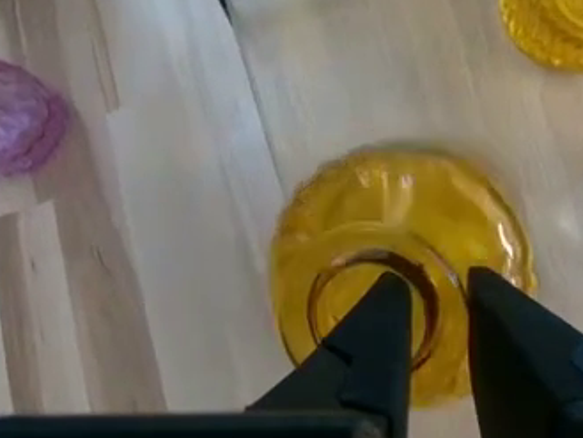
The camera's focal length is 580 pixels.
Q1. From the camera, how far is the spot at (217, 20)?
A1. About 415 millimeters.

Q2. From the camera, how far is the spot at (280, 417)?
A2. About 37 millimeters.

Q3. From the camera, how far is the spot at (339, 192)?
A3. About 119 millimeters.

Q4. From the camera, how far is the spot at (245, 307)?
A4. About 360 millimeters.

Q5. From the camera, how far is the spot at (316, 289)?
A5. About 113 millimeters.

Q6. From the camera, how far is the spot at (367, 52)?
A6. About 225 millimeters.

